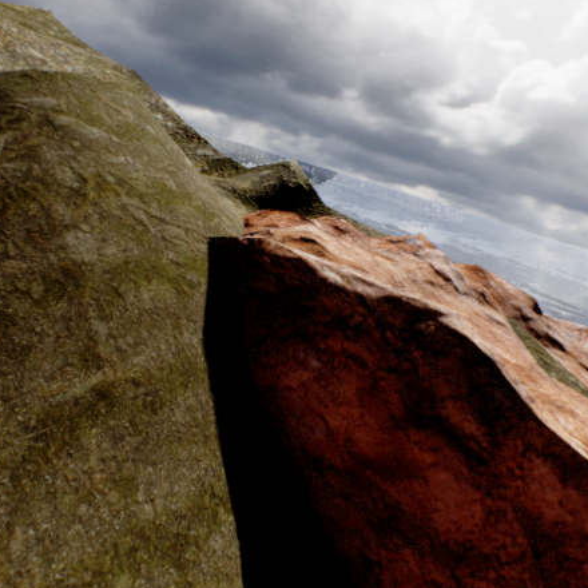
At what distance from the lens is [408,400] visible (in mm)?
15020

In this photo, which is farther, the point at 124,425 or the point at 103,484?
the point at 124,425

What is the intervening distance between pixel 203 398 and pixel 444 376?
7.78 m

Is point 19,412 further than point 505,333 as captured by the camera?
No

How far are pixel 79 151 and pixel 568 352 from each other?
32028 millimetres

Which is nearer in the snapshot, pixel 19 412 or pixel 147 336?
pixel 19 412

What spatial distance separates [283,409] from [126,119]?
45.7 ft

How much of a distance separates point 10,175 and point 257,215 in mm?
12319

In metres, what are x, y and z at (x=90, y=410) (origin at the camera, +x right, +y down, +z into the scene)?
(-5.51, 3.10, 11.45)

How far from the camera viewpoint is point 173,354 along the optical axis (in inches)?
546

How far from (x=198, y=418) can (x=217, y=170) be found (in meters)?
32.5

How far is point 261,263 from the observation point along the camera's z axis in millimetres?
16457

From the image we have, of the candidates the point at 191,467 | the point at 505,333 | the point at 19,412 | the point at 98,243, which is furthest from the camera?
the point at 505,333

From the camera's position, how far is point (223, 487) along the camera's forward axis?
1314 centimetres

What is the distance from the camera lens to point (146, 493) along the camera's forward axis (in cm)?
1153

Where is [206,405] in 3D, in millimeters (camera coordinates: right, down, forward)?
(-2857, 3510, 13942)

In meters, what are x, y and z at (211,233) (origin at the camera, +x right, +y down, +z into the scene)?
(-3.61, -2.68, 18.13)

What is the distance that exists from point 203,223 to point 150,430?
8982 mm

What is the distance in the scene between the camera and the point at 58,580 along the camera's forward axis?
31.2 ft

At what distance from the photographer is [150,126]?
750 inches

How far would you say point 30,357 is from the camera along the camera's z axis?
11.1m

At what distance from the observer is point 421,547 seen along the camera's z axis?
46.5 ft

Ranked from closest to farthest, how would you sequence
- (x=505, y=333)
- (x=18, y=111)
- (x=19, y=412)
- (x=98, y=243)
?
(x=19, y=412)
(x=98, y=243)
(x=18, y=111)
(x=505, y=333)
